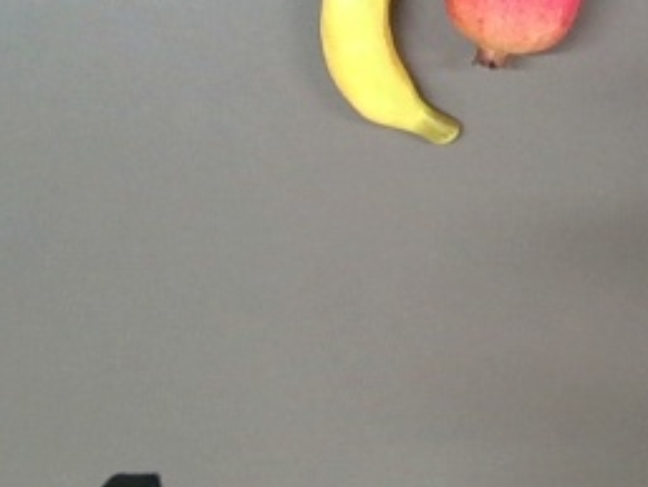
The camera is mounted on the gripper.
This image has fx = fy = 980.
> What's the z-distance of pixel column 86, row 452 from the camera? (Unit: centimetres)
around 67.3 cm
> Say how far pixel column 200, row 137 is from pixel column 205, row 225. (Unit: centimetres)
around 5.4 cm
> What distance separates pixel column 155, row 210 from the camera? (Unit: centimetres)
around 62.0 cm
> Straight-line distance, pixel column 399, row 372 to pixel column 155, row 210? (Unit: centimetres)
around 17.9 cm
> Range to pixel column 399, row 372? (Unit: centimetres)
around 62.3 cm
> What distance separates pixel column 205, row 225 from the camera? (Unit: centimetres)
around 61.7 cm
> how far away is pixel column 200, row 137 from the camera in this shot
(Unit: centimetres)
around 60.2 cm
